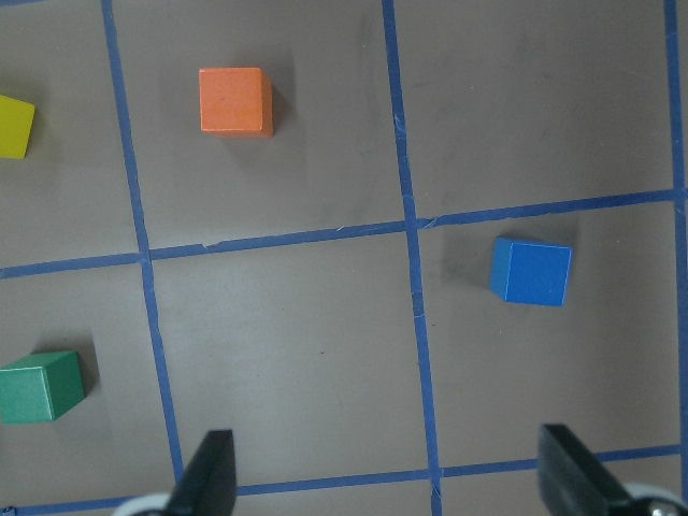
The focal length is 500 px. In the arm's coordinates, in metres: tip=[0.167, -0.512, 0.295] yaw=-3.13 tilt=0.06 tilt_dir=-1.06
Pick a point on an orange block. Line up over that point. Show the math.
Orange block: at (234, 94)
Going straight down, the gripper lands at: (370, 302)
Gap right in the picture ≈ -0.102 m
Gap up in the picture ≈ 0.175 m
Picture right, in the arm's axes = (cos(yaw), sin(yaw)) = (cos(-3.13), sin(-3.13)) = (-1.000, -0.012)
Picture up, in the arm's axes = (-sin(yaw), cos(yaw)) = (0.012, -1.000)
Move = gap right × picture right + gap up × picture up = -0.102 × (-1.000, -0.012) + 0.175 × (0.012, -1.000) = (0.104, -0.174) m
Target = tip + move = (0.167, -0.512) + (0.104, -0.174) = (0.271, -0.686) m
Distance to move = √(0.104² + (-0.174)²) = 0.203 m
Lined up to begin with (within 0.02 m)? 0.203 ≥ 0.02, so no
